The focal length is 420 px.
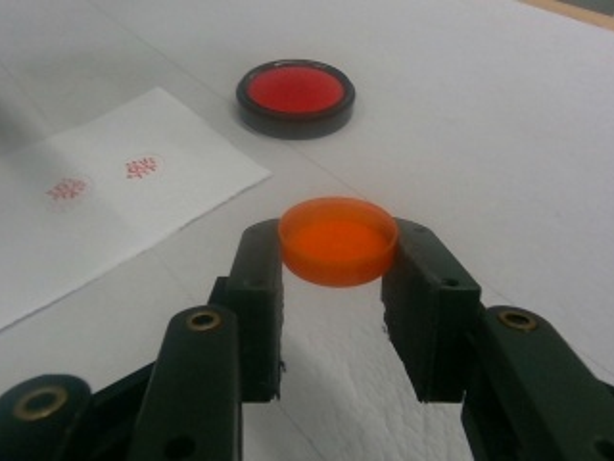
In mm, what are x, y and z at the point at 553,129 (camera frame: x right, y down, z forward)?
(142, -58, 242)

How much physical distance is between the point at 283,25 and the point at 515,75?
17.7cm

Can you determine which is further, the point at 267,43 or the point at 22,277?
the point at 267,43

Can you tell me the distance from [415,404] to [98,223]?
0.149 m

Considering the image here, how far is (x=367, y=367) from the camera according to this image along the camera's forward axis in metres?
0.142

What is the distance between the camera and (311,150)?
22.3 cm

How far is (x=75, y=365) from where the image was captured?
13.9 centimetres

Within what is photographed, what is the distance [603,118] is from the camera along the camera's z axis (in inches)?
9.91

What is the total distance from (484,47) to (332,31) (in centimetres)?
11.4

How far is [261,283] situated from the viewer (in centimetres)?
6.5

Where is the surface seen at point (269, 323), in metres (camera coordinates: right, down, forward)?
(-0.006, 0.014, 0.064)

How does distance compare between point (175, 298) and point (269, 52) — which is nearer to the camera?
point (175, 298)

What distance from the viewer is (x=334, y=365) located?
14.2 centimetres

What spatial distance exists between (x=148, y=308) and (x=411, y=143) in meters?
0.158

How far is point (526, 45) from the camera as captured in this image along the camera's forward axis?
317 mm

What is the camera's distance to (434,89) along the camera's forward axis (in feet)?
0.883

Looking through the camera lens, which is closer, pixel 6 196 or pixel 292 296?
pixel 292 296

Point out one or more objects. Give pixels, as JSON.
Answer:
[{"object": "shallow orange cap", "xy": [336, 239]}]
